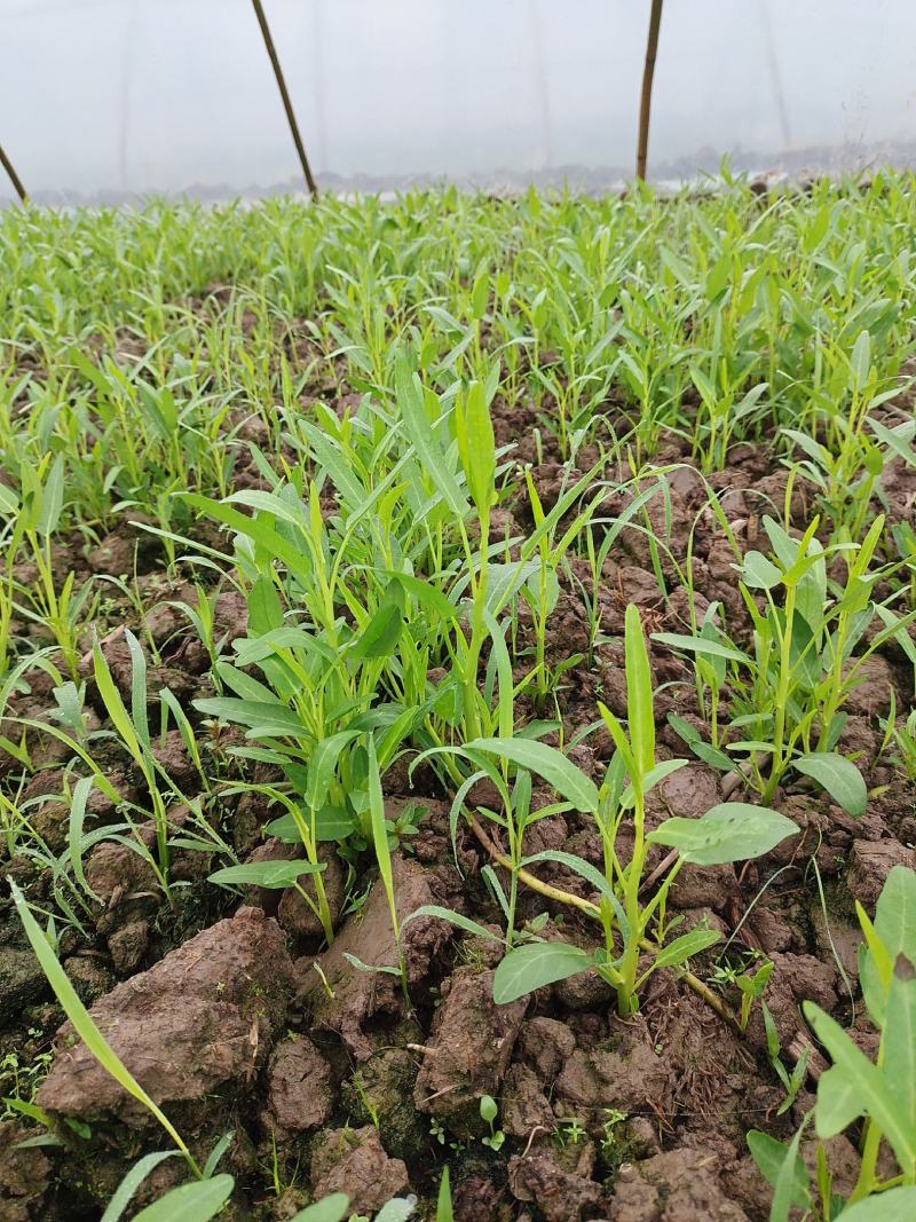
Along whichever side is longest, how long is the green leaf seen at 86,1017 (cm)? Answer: Roughly 12.6 cm
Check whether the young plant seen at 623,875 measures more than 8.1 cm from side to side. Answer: Yep
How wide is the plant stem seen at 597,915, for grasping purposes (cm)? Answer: Roughly 0.6 cm
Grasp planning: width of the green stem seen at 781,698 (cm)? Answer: Roughly 0.7 cm
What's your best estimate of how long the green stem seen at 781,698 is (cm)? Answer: Roughly 12.0 cm
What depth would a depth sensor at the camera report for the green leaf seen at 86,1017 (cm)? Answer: Roughly 41.5 cm
